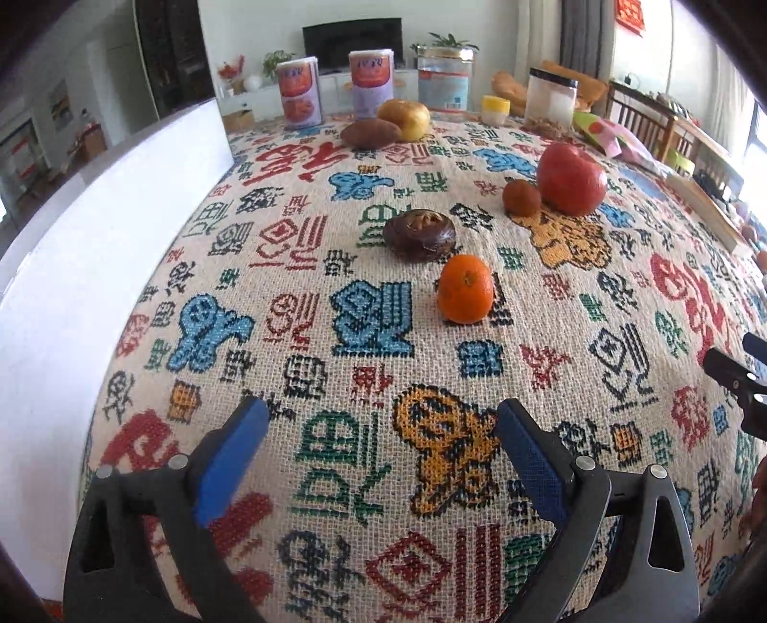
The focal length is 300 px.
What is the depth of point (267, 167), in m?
0.285
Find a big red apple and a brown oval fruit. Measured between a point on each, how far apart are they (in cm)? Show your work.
Big red apple: pixel (571, 180), depth ≈ 17.7 cm
Brown oval fruit: pixel (416, 234), depth ≈ 16.0 cm
Difference in the image plane ≈ 14.2 cm
Depth difference = 17.7 − 16.0 = 1.7 cm
Distance = √(difference in the image plane² + depth difference²) = √(14.2² + 1.7²) = 14.3 cm
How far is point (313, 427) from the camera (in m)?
0.118
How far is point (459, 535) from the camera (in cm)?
8.6
